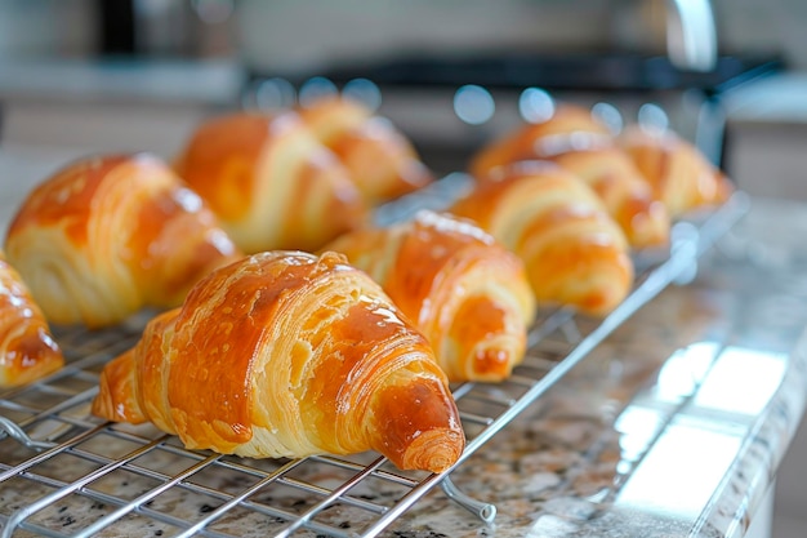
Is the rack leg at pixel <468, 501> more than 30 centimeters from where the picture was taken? Yep
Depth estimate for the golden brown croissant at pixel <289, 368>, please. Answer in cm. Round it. 51 centimeters, roughly.
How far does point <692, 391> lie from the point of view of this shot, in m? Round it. Point <692, 391> sits about 0.64 meters away.
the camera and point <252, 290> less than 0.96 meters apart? Yep
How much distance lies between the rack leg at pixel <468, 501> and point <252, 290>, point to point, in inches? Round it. I get 4 inches.
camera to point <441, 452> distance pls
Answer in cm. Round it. Point <441, 452> sits about 50 centimeters away.
